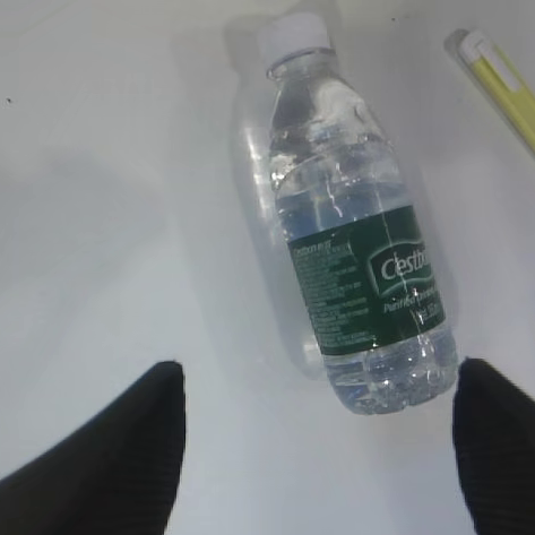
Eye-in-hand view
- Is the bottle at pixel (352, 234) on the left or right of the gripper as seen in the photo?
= right
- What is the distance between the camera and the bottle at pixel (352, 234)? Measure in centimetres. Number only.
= 22.8
